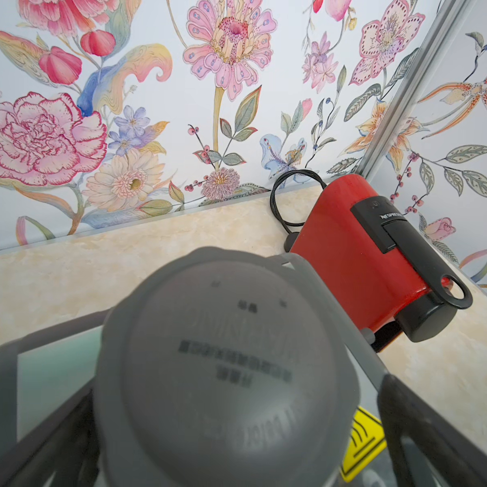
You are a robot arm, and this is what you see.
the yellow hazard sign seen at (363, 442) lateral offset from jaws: right 0.045m
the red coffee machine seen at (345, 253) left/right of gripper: right
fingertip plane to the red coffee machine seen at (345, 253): 0.243m
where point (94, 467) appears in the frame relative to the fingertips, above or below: below
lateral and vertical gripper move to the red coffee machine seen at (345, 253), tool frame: right 0.128m / down 0.087m
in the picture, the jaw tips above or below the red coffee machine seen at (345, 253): below
